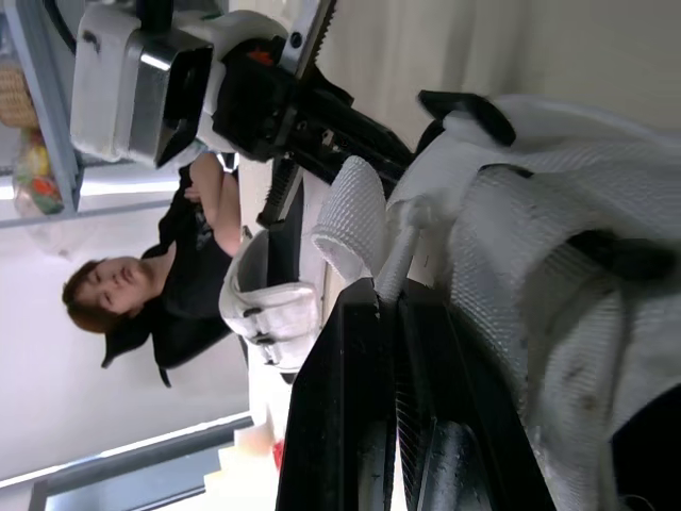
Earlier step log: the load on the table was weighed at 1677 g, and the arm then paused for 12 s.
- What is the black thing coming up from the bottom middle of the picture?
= The jaws of a gripper
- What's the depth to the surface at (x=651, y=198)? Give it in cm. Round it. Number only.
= 7
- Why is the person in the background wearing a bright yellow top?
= The top is black, not yellow.
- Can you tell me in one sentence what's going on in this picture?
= A sideways view shows black gripper jaws holding part of a white mesh fabric item, with another robot gripper nearby and a person with folded arms in the background.
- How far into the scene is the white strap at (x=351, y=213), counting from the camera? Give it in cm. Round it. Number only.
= 10
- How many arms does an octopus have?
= Eight
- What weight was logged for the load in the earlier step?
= 1677 g
